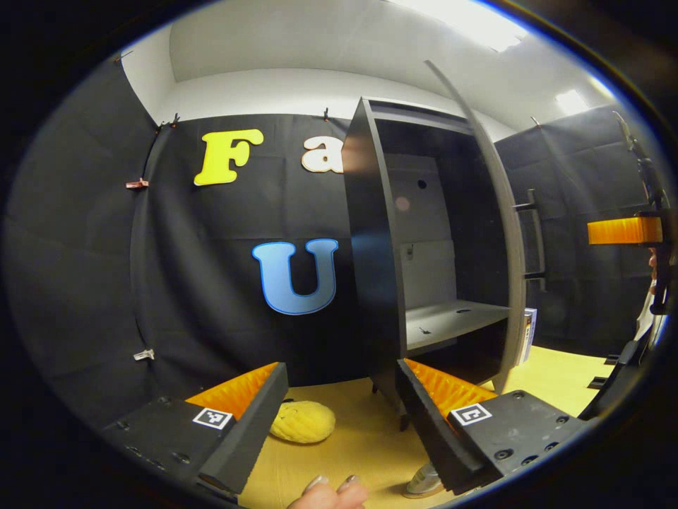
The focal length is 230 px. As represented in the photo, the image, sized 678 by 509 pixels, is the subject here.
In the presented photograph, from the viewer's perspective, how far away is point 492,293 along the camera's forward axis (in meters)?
0.547

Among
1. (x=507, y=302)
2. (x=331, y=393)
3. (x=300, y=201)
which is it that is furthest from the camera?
(x=300, y=201)

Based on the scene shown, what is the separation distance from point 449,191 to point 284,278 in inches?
26.98

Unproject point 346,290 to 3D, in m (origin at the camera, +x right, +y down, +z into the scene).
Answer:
(0.028, 0.152, 0.835)

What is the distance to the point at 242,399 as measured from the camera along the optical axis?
8.9 cm

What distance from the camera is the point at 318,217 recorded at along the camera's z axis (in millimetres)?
842

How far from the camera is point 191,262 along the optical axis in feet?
2.238

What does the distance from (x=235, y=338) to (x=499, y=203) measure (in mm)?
970

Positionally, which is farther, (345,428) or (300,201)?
(300,201)

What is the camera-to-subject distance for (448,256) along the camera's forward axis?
2.424 ft

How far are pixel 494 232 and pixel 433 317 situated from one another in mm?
320

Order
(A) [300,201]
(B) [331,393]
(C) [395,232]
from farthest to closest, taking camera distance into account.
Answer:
1. (A) [300,201]
2. (B) [331,393]
3. (C) [395,232]

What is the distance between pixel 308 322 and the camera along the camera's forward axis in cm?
78.5

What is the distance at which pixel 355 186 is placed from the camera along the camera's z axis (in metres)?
0.586

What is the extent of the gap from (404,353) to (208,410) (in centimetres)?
38.7

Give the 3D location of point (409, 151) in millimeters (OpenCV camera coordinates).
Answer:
(246, -404, 681)

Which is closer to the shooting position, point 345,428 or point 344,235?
point 345,428

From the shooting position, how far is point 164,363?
1.888 feet

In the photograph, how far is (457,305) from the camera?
0.640 meters

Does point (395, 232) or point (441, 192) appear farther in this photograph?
point (441, 192)

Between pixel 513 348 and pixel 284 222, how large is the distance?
2.856 feet

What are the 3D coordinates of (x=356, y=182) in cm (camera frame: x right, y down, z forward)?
(4.6, -21.7, 57.3)

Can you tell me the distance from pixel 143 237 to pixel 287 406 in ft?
2.708
